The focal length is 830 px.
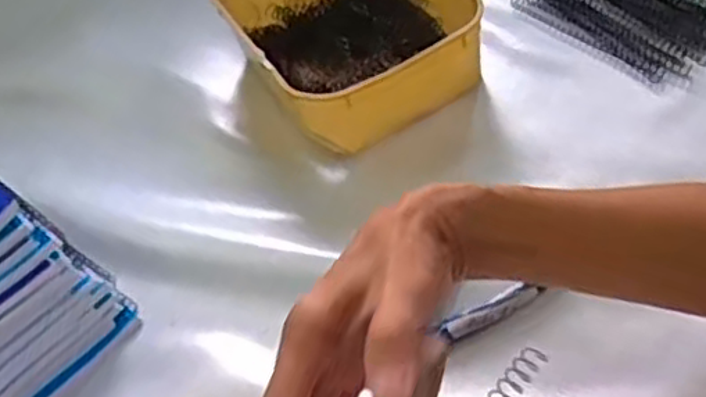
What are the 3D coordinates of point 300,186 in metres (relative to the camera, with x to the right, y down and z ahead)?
(-0.035, -0.010, 0.614)

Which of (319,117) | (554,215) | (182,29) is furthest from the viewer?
(182,29)

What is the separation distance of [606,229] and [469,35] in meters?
0.24

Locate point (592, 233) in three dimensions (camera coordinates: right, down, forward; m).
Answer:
(0.113, 0.017, 0.378)

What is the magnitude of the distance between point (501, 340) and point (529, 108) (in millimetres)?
199

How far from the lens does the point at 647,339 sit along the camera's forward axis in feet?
1.50

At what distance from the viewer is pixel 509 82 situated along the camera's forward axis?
61.8 cm

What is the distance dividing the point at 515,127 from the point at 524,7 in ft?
0.44

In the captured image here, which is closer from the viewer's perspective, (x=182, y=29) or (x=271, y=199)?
(x=271, y=199)

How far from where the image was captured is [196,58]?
28.87 inches

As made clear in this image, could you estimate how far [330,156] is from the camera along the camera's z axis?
61.1 cm

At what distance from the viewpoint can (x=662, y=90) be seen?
585 millimetres

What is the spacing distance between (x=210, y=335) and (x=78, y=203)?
167mm

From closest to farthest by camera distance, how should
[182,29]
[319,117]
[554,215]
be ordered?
[554,215] < [319,117] < [182,29]

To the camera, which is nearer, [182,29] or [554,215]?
[554,215]

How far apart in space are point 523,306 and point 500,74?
20.9 centimetres

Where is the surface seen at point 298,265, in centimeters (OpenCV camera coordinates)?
(-3.2, 4.2, 55.2)

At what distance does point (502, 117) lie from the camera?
0.61 m

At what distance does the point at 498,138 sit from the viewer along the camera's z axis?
1.963ft

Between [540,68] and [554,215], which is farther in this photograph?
[540,68]

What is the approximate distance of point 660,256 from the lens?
0.38 m

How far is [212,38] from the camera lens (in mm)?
731

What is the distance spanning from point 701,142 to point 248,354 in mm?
333
